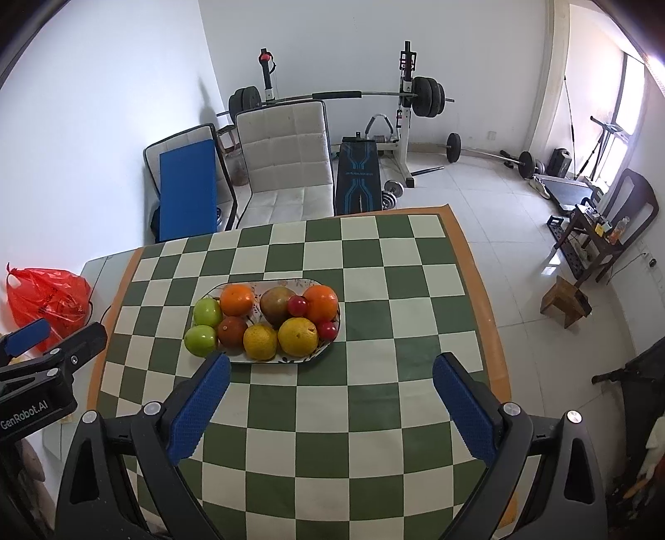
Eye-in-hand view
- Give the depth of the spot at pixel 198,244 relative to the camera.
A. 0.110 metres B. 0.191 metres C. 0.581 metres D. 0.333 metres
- C
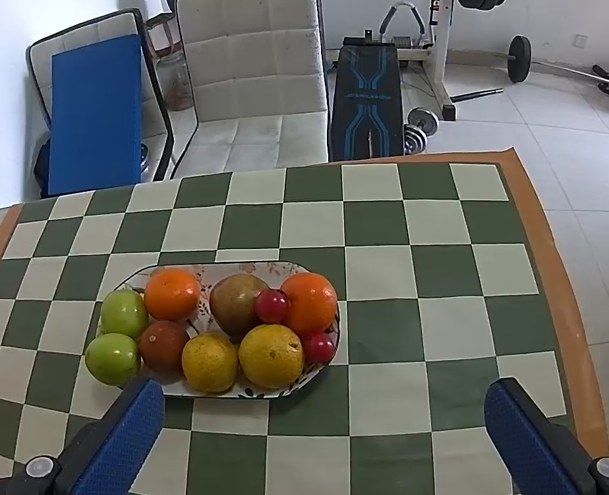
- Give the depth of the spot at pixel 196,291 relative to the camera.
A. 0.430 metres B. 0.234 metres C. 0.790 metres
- A
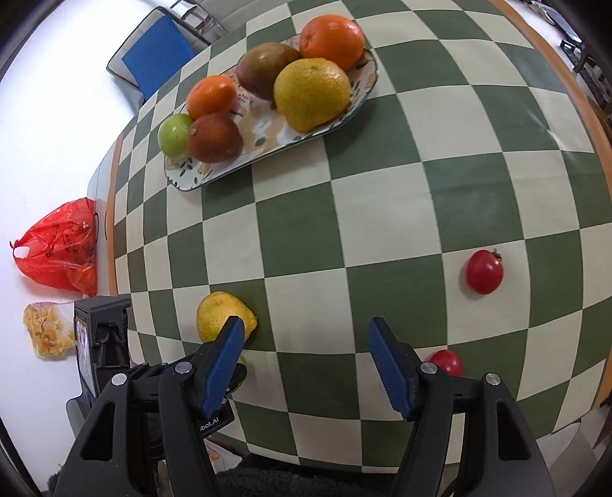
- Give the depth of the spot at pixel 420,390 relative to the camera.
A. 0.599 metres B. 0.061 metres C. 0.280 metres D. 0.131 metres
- B
